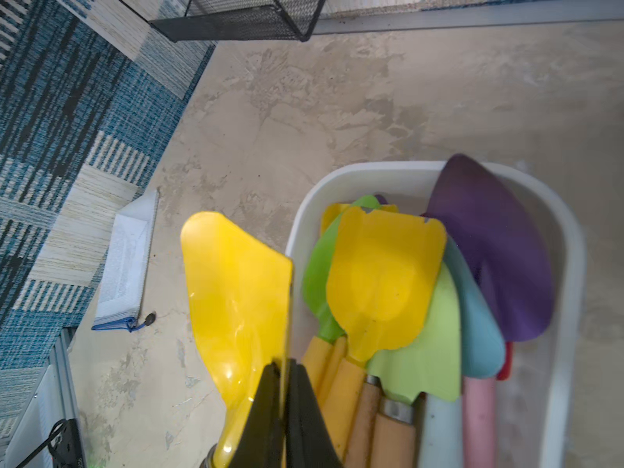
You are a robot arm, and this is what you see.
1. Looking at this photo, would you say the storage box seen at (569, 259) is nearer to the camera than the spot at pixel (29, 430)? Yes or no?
Yes.
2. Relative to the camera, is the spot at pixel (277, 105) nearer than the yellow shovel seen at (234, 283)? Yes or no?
No.
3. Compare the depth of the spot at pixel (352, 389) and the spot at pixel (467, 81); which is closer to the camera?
When the spot at pixel (352, 389) and the spot at pixel (467, 81) are compared by distance to the camera, the closer is the spot at pixel (352, 389).
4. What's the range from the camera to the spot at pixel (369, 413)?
The z-distance from the camera to the spot at pixel (369, 413) is 17.6 cm.
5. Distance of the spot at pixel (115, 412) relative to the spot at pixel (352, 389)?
The spot at pixel (352, 389) and the spot at pixel (115, 412) sit about 42.8 cm from each other.
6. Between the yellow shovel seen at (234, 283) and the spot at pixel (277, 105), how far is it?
The spot at pixel (277, 105) and the yellow shovel seen at (234, 283) are 32.6 cm apart.
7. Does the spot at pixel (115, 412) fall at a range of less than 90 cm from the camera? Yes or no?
Yes.
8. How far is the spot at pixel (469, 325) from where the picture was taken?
Measured from the camera, the spot at pixel (469, 325) is 16.2 cm away.
